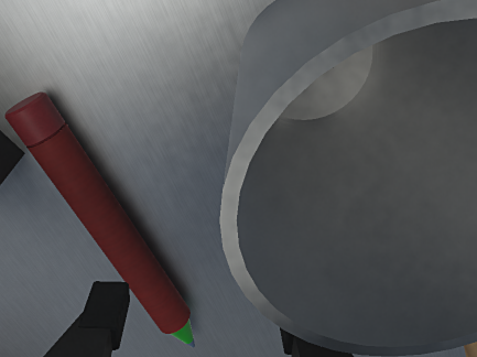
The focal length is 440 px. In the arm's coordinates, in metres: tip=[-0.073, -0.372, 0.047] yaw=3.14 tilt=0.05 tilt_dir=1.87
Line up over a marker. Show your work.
Marker: pixel (99, 212)
Where the gripper would land: (202, 163)
Offset right in the picture ≈ -0.042 m
Offset up in the picture ≈ -0.014 m
Picture right, in the arm's axes = (cos(yaw), sin(yaw)) = (cos(3.14), sin(3.14)) = (-1.000, 0.002)
Picture up, in the arm's axes = (-sin(yaw), cos(yaw)) = (-0.002, -1.000)
Move = offset right * picture right + offset up * picture up = -0.042 * (-1.000, 0.002) + (-0.014) * (-0.002, -1.000) = (0.042, 0.014) m
Target = tip + move = (-0.073, -0.372) + (0.042, 0.014) = (-0.031, -0.358) m
Length of the move = sqrt(0.042^2 + 0.014^2) = 0.044 m
Lined up to begin with (within 0.02 m)? 0.044 >= 0.02, so no
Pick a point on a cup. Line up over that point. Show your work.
Cup: pixel (410, 165)
Where the gripper would land: (202, 163)
Offset right in the picture ≈ 0.061 m
Offset up in the picture ≈ 0.028 m
Picture right, in the arm's axes = (cos(yaw), sin(yaw)) = (cos(3.14), sin(3.14)) = (-1.000, 0.002)
Picture up, in the arm's axes = (-sin(yaw), cos(yaw)) = (-0.002, -1.000)
Move = offset right * picture right + offset up * picture up = 0.061 * (-1.000, 0.002) + 0.028 * (-0.002, -1.000) = (-0.061, -0.028) m
Target = tip + move = (-0.073, -0.372) + (-0.061, -0.028) = (-0.134, -0.400) m
Length of the move = sqrt((-0.061)^2 + (-0.028)^2) = 0.067 m
Lined up to begin with (within 0.02 m)? 0.067 >= 0.02, so no
